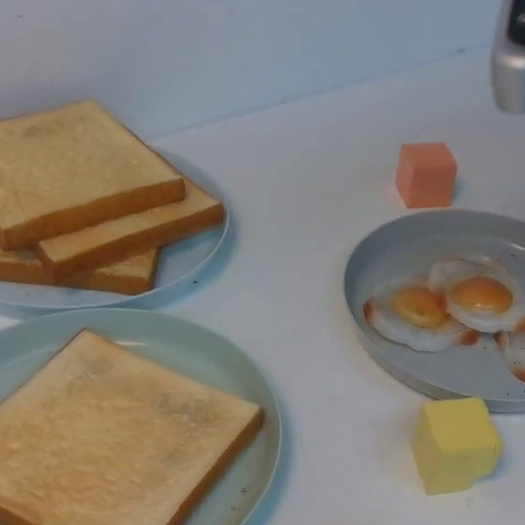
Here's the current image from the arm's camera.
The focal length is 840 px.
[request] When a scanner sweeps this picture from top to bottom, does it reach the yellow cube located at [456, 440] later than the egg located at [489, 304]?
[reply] yes
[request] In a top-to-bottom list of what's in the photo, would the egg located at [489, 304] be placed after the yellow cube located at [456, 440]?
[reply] no
